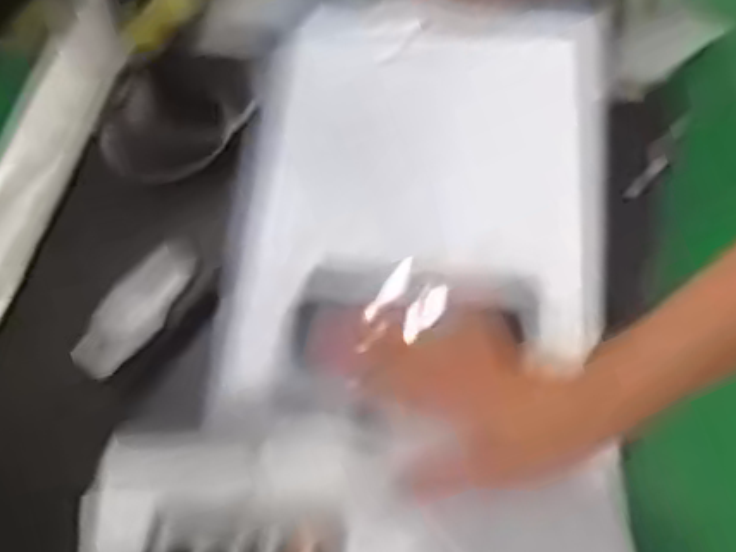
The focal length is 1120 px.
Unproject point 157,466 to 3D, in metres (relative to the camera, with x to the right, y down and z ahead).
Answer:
(-0.117, 0.111, 0.680)

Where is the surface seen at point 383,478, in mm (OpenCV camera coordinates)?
(12, 113, 633)

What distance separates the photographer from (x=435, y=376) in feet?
1.951

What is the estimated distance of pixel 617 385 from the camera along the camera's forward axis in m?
0.561

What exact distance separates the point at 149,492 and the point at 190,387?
0.083m

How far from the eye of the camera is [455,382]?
59.4 cm

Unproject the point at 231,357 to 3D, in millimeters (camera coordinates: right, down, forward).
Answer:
(-82, 53, 742)

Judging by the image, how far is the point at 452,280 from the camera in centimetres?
69.9

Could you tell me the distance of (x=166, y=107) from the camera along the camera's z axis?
804 mm

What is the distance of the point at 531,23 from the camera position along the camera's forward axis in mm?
821

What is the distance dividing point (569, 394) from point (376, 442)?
129mm

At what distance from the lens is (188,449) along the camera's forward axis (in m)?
0.689

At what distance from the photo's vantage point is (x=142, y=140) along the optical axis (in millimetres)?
797

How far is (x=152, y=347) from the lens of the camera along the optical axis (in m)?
0.722
